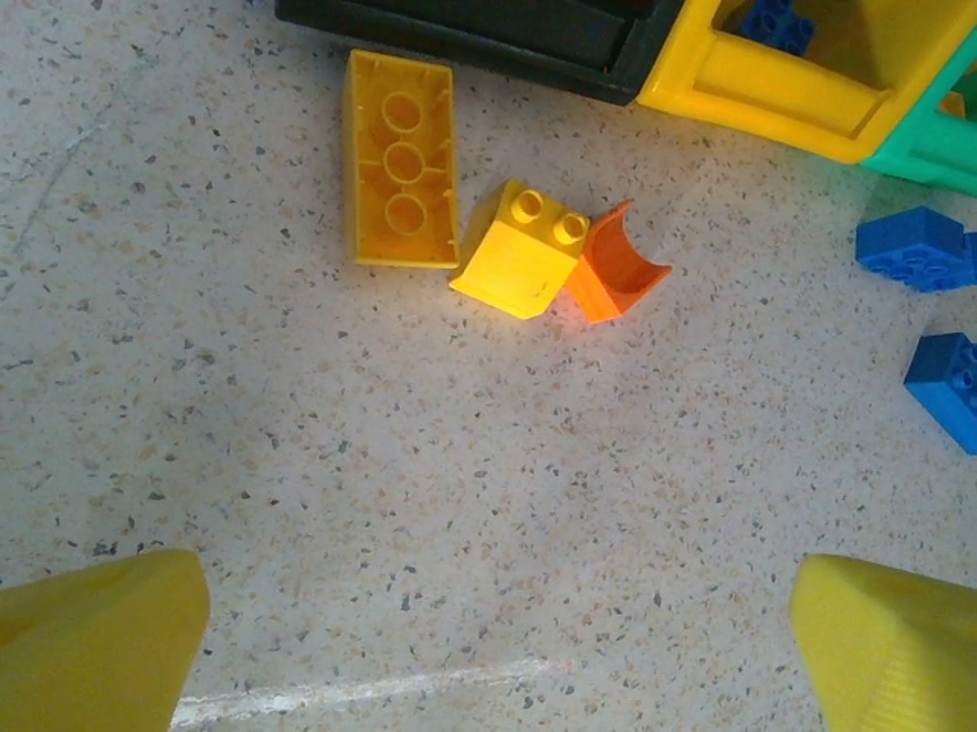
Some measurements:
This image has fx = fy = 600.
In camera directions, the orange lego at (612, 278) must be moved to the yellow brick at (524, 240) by 1.3 in to the left, 0.3 in up and 1.1 in back.
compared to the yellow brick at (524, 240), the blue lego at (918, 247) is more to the right in this shot.
